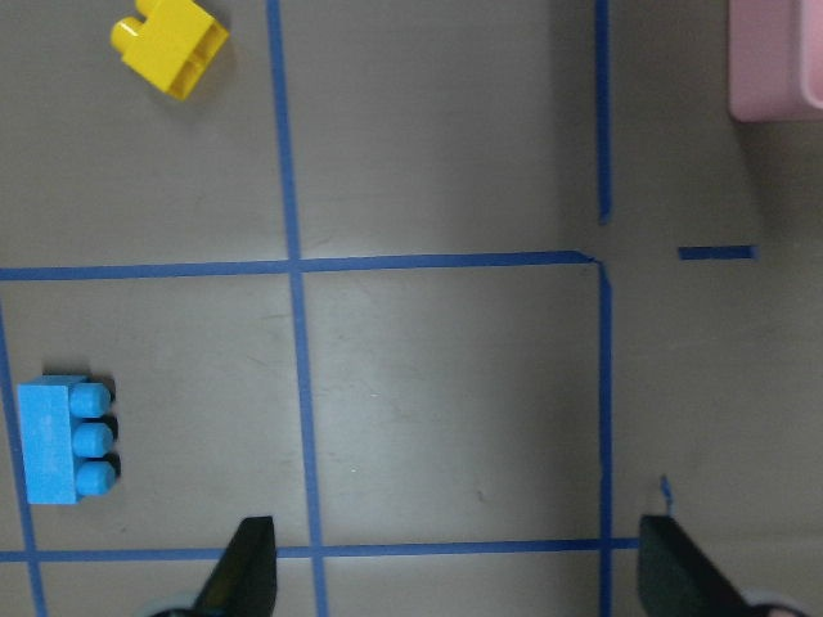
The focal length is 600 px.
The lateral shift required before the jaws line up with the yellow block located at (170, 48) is 18.4 cm left.
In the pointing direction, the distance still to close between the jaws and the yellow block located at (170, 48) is 27.6 cm.
